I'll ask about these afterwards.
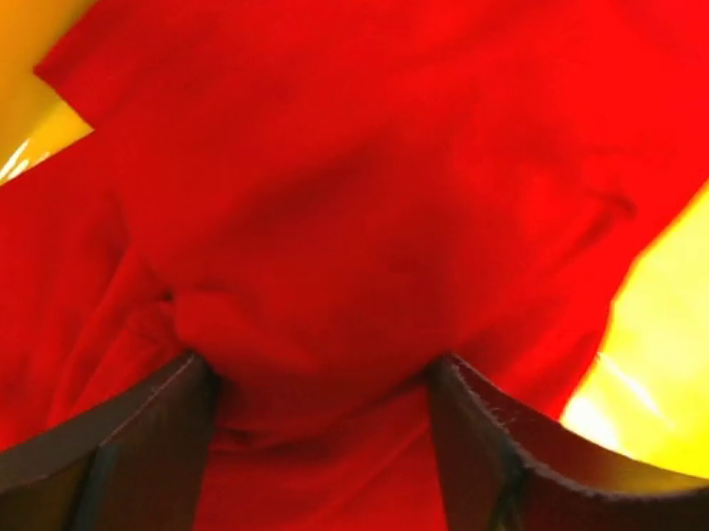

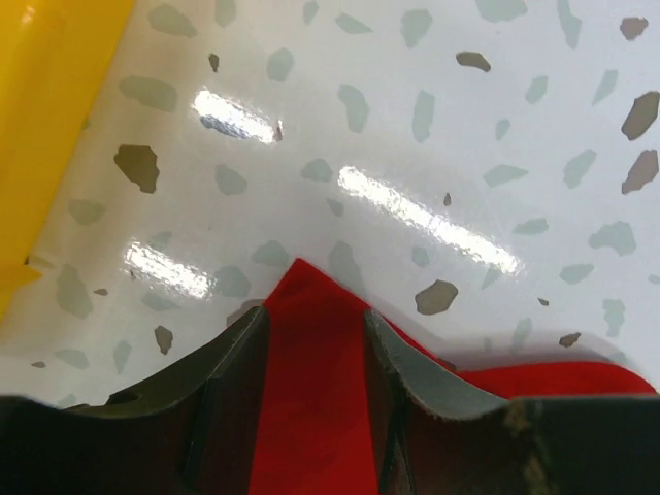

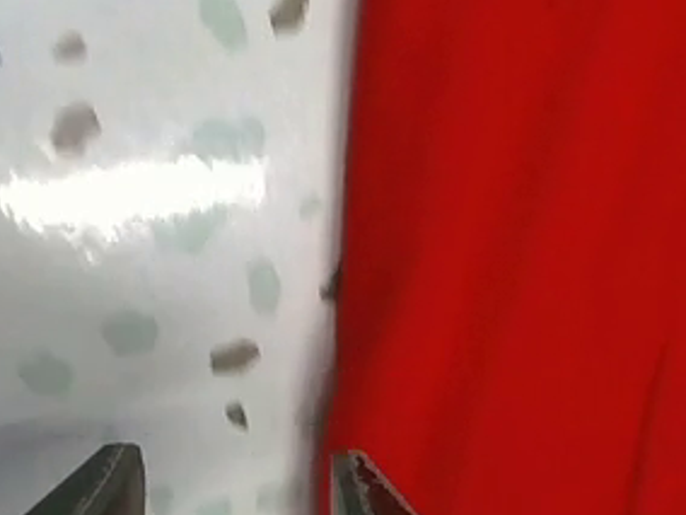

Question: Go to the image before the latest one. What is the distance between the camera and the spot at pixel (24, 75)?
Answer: 93 mm.

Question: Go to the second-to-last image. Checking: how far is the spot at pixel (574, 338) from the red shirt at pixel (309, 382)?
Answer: 121 mm.

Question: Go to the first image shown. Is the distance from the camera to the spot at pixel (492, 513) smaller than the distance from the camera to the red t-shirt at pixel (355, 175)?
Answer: Yes.

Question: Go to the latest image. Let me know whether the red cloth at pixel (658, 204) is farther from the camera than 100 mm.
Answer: Yes.

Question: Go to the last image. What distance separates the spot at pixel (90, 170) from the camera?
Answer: 152 mm.

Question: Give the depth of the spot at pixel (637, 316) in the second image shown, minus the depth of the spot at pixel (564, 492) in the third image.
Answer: -50 mm.

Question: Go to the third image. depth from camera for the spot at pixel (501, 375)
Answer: 213 mm.

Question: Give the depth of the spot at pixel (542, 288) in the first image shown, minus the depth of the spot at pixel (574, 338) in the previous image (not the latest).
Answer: -42 mm.

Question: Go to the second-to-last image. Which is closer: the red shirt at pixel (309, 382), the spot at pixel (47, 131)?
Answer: The spot at pixel (47, 131).

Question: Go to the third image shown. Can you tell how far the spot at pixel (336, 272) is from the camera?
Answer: 186 mm.

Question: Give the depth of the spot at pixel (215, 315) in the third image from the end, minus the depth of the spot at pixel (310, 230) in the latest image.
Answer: -47 mm.

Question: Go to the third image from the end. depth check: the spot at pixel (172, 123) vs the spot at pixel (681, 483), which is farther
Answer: The spot at pixel (172, 123).

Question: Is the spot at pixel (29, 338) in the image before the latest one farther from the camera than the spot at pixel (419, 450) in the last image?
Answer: No.

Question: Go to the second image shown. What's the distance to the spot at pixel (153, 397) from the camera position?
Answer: 72 mm.

